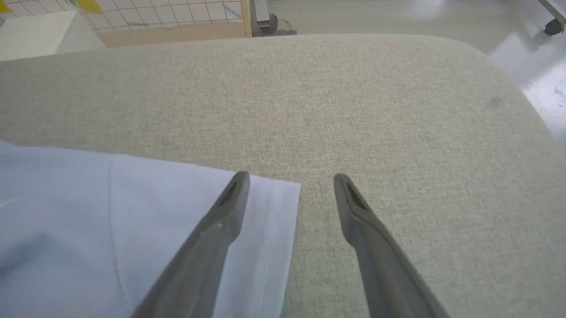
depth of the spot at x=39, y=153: 13 cm
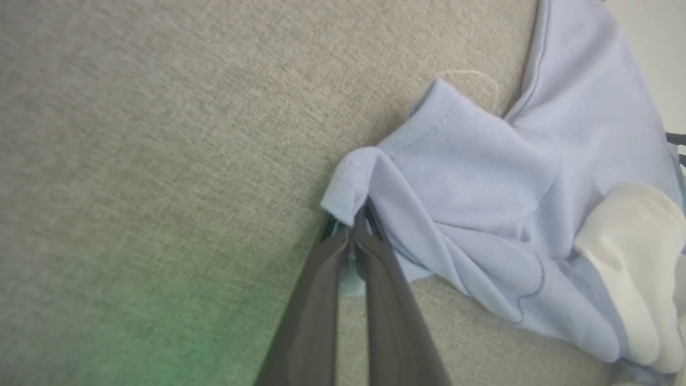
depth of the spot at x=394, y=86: 11 cm
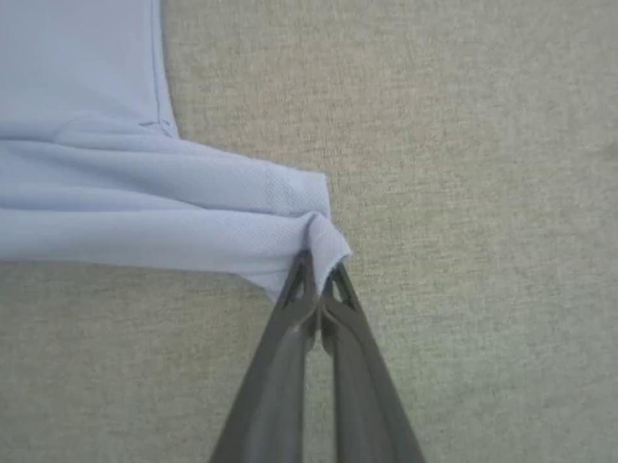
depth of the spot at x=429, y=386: 12 cm
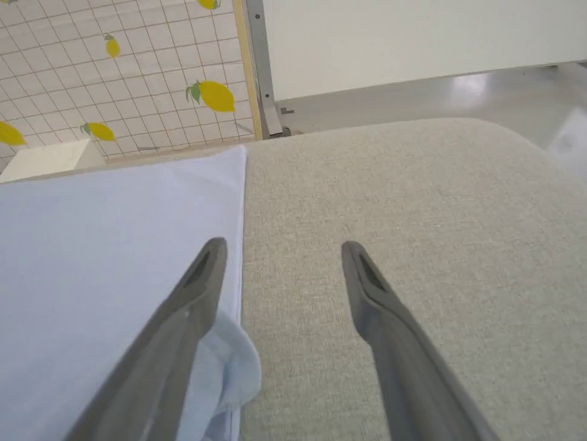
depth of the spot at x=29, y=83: 67 cm
